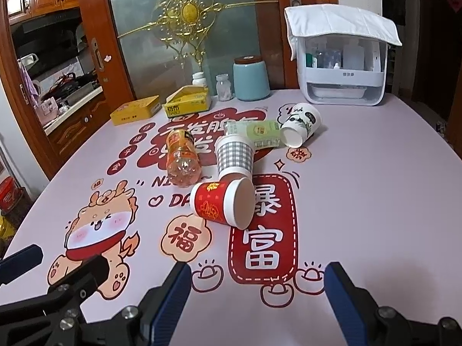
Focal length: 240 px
For a two-finger grasp, how wide is the panda-print cup located at (304, 120)?
[a] 58 mm
[b] 29 mm
[a]

Distance of the panda-print cup located at (304, 120) from the lens?
[a] 1186 mm
[b] 727 mm
[c] 445 mm
[d] 1936 mm
[c]

Give your best guess for how wide the red paper cup located at (227, 203) is.
[a] 105 mm
[b] 58 mm
[b]

Tell me: the orange plastic bottle or the red paper cup located at (227, 203), which is nearer the camera?
[a] the orange plastic bottle
[b] the red paper cup
[b]

Figure out the length of the red paper cup located at (227, 203).
[a] 152 mm
[b] 91 mm
[b]

